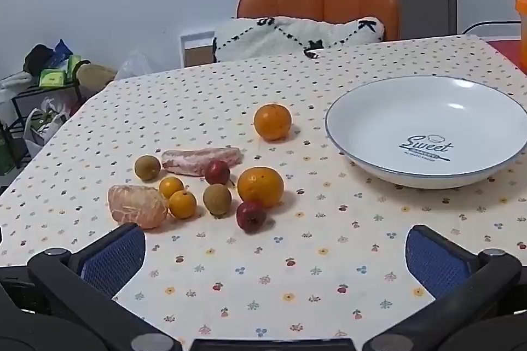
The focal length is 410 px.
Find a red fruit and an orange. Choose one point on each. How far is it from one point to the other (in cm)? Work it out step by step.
Red fruit: at (250, 215), depth ≈ 32.0 cm
Orange: at (260, 186), depth ≈ 33.5 cm
Difference in the image plane ≈ 2.3 cm
Depth difference = 33.5 - 32.0 = 1.5 cm
Total distance = sqrt(difference in the image plane^2 + depth difference^2) = sqrt(2.3^2 + 1.5^2) = 2.7 cm
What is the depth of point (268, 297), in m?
0.264
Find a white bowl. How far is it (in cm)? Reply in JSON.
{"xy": [418, 131], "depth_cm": 41.6}
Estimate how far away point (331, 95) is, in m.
0.542
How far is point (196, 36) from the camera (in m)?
1.915
